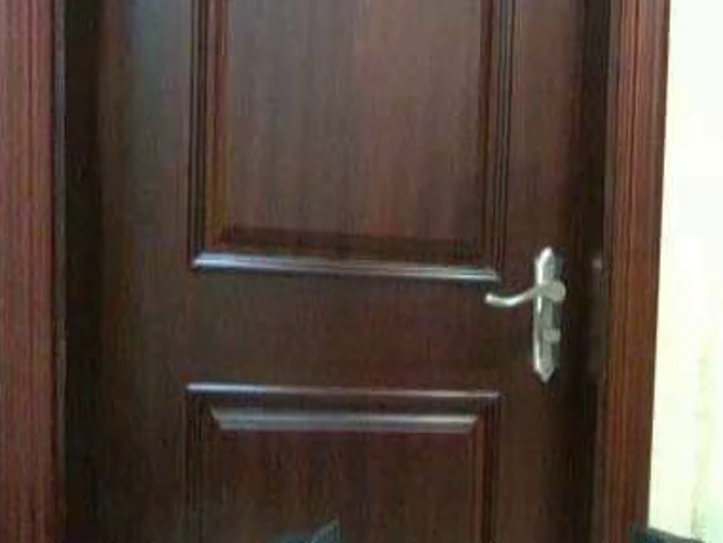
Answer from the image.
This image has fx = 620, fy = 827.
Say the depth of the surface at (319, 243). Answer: 92.9 centimetres
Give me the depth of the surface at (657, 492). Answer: 82.3 centimetres
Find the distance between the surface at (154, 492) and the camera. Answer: 92.6 centimetres
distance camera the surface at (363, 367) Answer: 92.5 centimetres
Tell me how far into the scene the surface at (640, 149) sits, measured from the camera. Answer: 81.2 centimetres
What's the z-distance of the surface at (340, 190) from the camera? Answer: 93.1 centimetres
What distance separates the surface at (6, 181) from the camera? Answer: 83.0 centimetres
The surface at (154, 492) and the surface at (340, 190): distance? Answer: 42.0 centimetres
